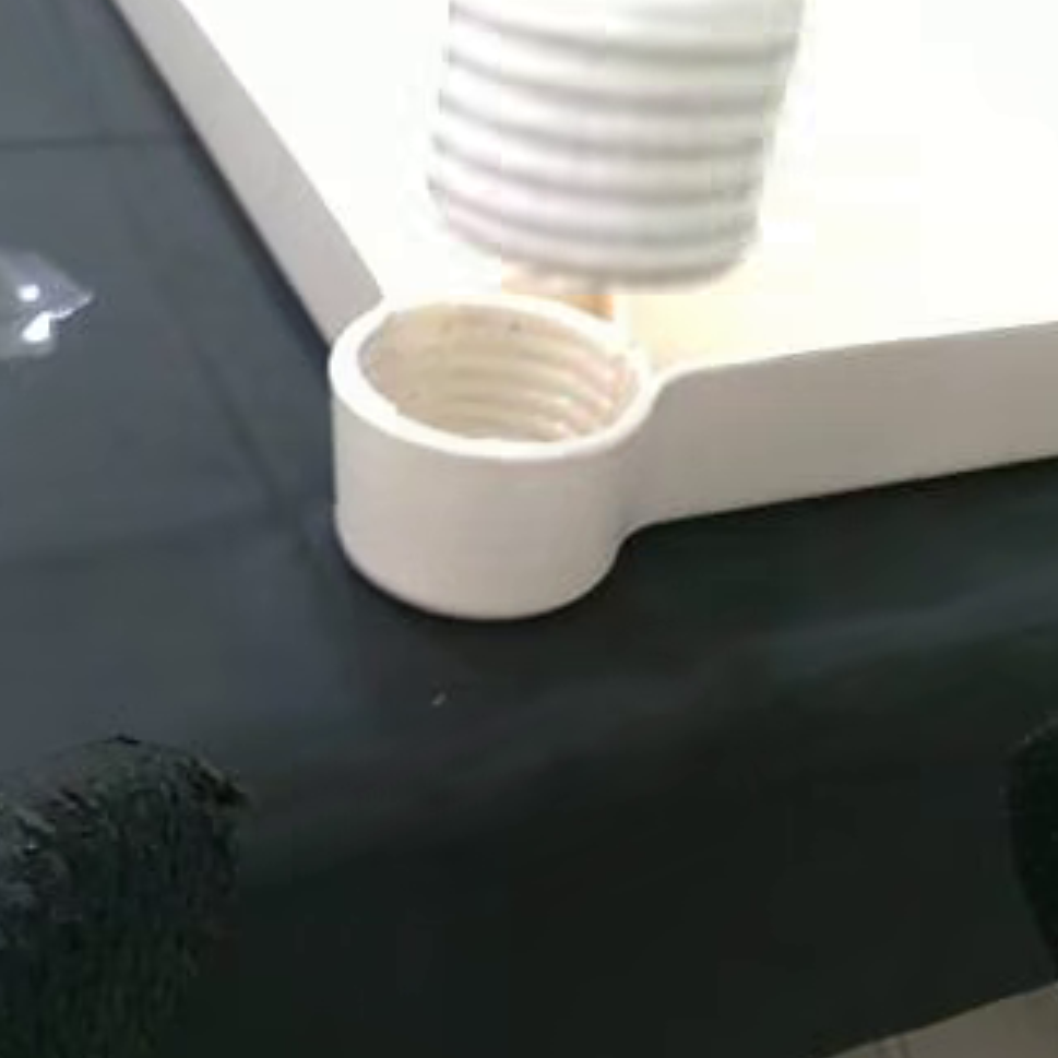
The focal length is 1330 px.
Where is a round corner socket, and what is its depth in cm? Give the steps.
Location: (489, 414)
Opposite edges: (335, 455), (630, 455)
Apparent size = 630 - 335 = 295 px
Actual size ~ 5.5 cm
Distance = focal length * actual size / apparent size = 1330 * 5.5 / 295 = 24.8 cm
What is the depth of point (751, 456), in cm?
28.5
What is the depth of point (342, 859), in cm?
22.7
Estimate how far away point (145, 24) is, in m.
0.507
